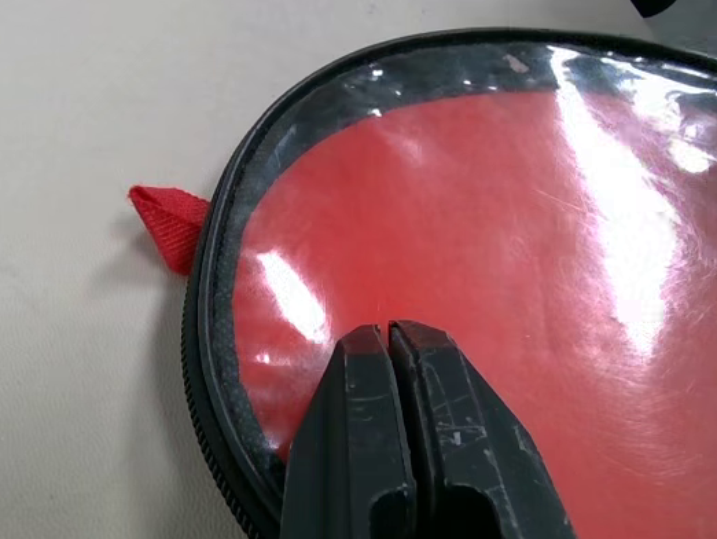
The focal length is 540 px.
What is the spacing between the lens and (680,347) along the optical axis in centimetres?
12.4

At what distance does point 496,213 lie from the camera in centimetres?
14.2

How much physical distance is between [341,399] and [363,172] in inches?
3.30

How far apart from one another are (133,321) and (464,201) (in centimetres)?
8.8

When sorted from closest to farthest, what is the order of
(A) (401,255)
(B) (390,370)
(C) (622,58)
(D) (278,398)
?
(B) (390,370)
(D) (278,398)
(A) (401,255)
(C) (622,58)

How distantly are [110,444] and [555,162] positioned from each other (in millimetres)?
137

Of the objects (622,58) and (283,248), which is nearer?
(283,248)

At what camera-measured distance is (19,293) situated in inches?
4.88

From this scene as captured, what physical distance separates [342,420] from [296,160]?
0.287 ft

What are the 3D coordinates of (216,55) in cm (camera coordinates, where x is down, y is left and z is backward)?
(-7.7, 5.1, -19.4)

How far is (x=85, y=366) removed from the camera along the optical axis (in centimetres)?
11.6

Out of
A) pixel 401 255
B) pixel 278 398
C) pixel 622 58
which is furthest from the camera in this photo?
pixel 622 58

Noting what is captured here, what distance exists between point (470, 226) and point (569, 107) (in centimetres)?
7.1

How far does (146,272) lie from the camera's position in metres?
0.133

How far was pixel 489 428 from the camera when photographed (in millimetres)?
66

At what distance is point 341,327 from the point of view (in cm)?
11.1

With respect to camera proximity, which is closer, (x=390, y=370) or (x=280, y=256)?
(x=390, y=370)

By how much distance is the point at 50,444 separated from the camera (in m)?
0.105

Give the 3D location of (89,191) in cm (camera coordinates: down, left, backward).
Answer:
(-2.1, 7.4, -14.6)

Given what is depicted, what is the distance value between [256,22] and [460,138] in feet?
0.336

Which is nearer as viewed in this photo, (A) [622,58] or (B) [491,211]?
(B) [491,211]

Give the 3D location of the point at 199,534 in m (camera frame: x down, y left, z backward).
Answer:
(0.050, 0.030, -0.100)

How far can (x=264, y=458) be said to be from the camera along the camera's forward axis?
0.089 meters
